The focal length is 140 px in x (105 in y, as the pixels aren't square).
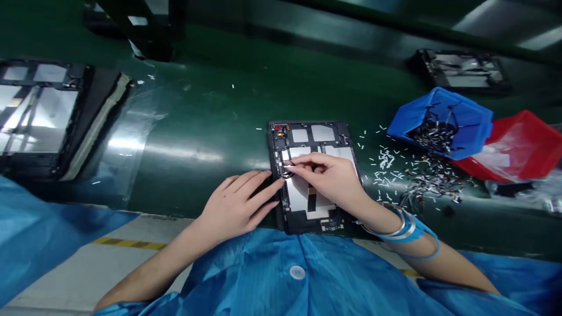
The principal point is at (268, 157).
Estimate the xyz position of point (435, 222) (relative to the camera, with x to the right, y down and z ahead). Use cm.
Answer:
(31.9, 16.5, 26.0)

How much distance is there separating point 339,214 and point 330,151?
0.460 feet

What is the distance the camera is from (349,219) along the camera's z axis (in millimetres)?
221

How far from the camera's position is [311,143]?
0.243 meters

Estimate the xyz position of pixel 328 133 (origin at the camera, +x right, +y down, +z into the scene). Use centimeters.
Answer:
(11.2, -5.7, 25.1)

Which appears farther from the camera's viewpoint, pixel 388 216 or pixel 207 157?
pixel 207 157

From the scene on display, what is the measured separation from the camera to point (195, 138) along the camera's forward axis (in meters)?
0.238

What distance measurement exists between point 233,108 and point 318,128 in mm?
167

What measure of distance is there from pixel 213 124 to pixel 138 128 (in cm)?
12.3

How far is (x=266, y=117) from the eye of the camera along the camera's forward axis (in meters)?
0.262

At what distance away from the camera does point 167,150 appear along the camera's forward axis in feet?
0.756

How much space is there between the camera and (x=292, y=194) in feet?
0.726

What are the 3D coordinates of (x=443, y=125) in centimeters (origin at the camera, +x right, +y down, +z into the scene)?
(34.2, -8.0, 26.5)

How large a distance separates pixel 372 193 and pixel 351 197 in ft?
0.409

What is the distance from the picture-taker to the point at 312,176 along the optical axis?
183 millimetres

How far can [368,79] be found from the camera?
326mm

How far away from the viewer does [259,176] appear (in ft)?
0.649

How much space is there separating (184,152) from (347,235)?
330mm

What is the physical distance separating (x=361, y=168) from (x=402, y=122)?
14.0cm
